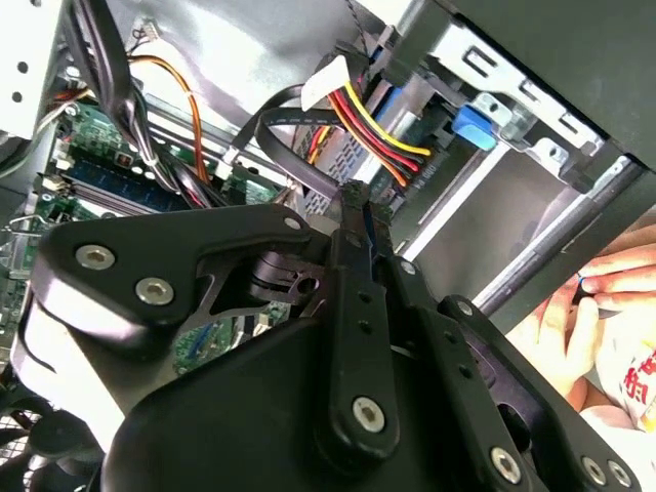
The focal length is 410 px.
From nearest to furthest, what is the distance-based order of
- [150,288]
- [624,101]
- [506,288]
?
[150,288] → [624,101] → [506,288]

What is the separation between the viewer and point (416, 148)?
15.7cm

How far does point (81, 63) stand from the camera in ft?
0.563

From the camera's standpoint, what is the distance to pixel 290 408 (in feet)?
0.219

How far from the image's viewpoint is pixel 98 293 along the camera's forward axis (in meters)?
0.065

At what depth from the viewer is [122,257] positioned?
0.073 meters

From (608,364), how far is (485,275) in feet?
1.732

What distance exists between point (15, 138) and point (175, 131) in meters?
0.103

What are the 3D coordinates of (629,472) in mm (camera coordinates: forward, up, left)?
(81, -46, -61)

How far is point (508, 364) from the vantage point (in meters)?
0.102

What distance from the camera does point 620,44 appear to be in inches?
5.03

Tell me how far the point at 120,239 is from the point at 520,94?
13.0 centimetres

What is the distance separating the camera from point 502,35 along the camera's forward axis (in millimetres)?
122

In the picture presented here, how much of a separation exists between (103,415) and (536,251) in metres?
0.176

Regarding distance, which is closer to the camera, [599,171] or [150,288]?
[150,288]

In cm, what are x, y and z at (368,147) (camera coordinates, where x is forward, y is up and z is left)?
(16.3, 3.9, -1.7)

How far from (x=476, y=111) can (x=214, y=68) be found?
0.192 meters

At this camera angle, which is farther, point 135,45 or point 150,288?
point 135,45

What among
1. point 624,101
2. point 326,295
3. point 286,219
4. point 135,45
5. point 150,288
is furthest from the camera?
point 135,45

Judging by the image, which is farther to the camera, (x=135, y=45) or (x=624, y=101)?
(x=135, y=45)

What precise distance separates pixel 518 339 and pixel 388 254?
0.386 metres

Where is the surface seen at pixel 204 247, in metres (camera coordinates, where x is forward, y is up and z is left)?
(0.086, -0.001, 0.026)

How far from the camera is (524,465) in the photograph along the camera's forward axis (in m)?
0.067
